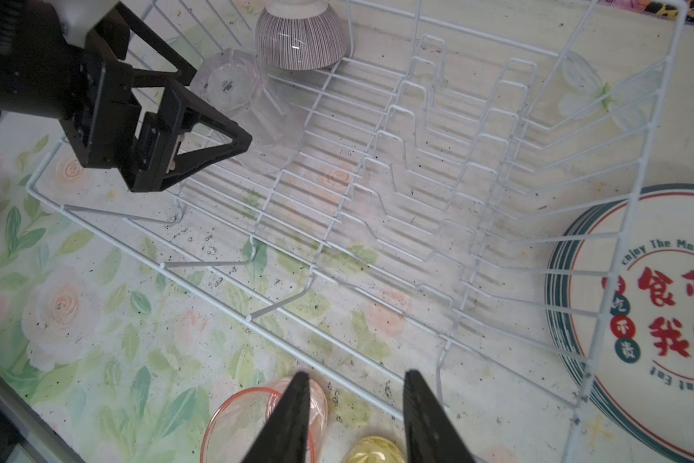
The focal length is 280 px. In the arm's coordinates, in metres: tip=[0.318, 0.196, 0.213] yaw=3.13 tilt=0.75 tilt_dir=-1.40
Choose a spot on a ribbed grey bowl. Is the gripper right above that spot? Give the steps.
Ribbed grey bowl: pixel (297, 44)
Spot straight below the gripper: (385, 333)
Offset right in the picture ≈ -0.082 m
Offset up in the picture ≈ 0.280 m
Picture right, in the arm's axes = (cos(yaw), sin(yaw)) = (cos(3.13), sin(3.13)) = (-1.000, 0.012)
Picture up, in the arm's axes = (-sin(yaw), cos(yaw)) = (-0.012, -1.000)
Move = offset right × picture right + offset up × picture up = -0.082 × (-1.000, 0.012) + 0.280 × (-0.012, -1.000) = (0.079, -0.281) m
Goal = tip + move = (0.318, 0.196) + (0.079, -0.281) = (0.397, -0.085) m
Length of the move = √(0.079² + (-0.281)²) = 0.292 m
Lined up (within 0.02 m)? 0.292 ≥ 0.02, so no
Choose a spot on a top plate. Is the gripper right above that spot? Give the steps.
Top plate: pixel (683, 372)
Spot straight below the gripper: (385, 333)
Offset right in the picture ≈ 0.232 m
Offset up in the picture ≈ -0.023 m
Picture right, in the arm's axes = (cos(yaw), sin(yaw)) = (cos(3.13), sin(3.13)) = (-1.000, 0.012)
Picture up, in the arm's axes = (-sin(yaw), cos(yaw)) = (-0.012, -1.000)
Move = offset right × picture right + offset up × picture up = 0.232 × (-1.000, 0.012) + (-0.023) × (-0.012, -1.000) = (-0.232, 0.026) m
Goal = tip + move = (0.318, 0.196) + (-0.232, 0.026) = (0.086, 0.222) m
Length of the move = √((-0.232)² + 0.026²) = 0.233 m
Lined up (within 0.02 m)? 0.233 ≥ 0.02, so no
